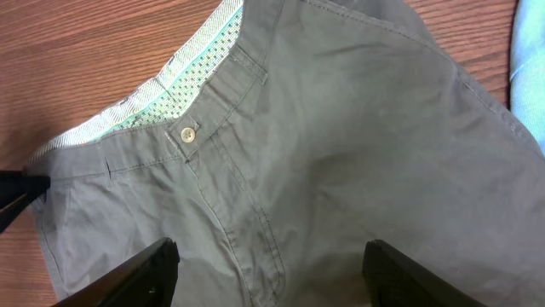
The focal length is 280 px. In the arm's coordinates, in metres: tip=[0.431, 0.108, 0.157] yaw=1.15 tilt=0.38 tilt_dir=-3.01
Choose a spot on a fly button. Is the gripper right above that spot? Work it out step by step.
Fly button: at (187, 133)
Going straight down, the gripper lands at: (306, 173)
Offset right in the image ≈ -0.118 m
Offset up in the image ≈ 0.034 m
Image right, in the arm's axes = (cos(yaw), sin(yaw)) = (cos(1.15), sin(1.15)) = (0.408, 0.913)
Image up, in the arm's axes = (-sin(yaw), cos(yaw)) = (-0.913, 0.408)
Move = offset right * image right + offset up * image up = -0.118 * (0.408, 0.913) + 0.034 * (-0.913, 0.408) = (-0.079, -0.094) m
New position = tip + move = (0.431, 0.108) + (-0.079, -0.094) = (0.352, 0.014) m
Distance to move = sqrt((-0.079)^2 + (-0.094)^2) = 0.123 m
Lined up (within 0.02 m)? 0.123 >= 0.02, so no
